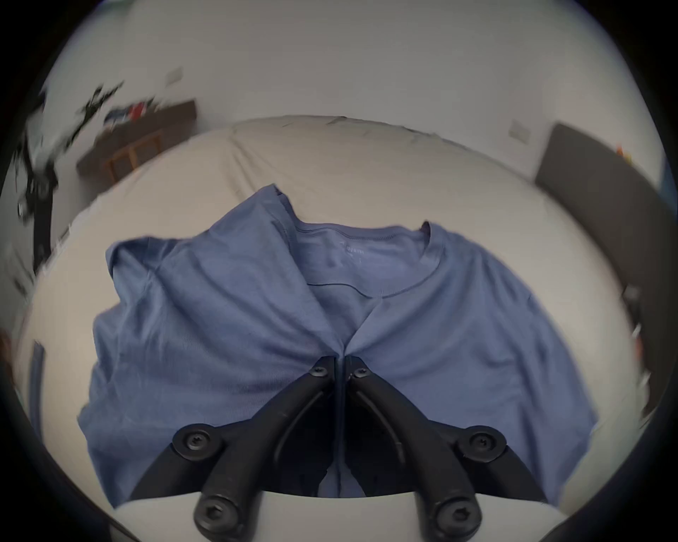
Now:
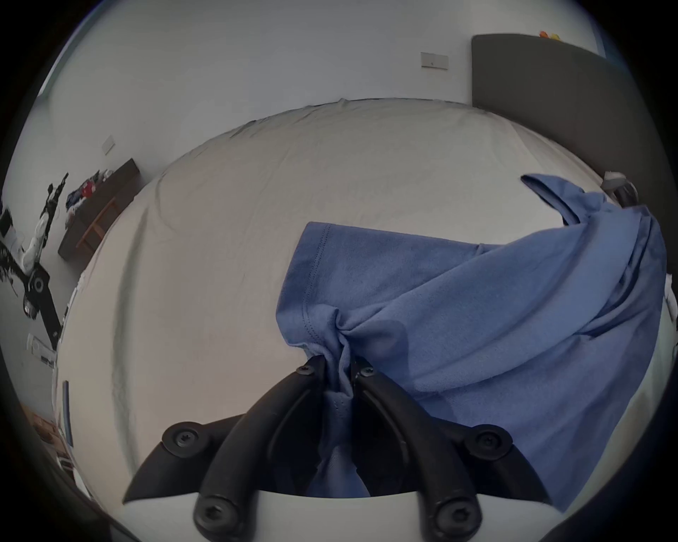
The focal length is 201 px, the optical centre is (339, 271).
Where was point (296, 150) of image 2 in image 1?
[461, 190]
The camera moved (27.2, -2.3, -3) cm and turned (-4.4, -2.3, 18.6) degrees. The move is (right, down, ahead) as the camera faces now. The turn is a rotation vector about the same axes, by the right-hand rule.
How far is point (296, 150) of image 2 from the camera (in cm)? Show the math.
Same point in image 1: (461, 190)
Lens distortion: too large to triangulate
Depth by eye ≈ 34.1 cm
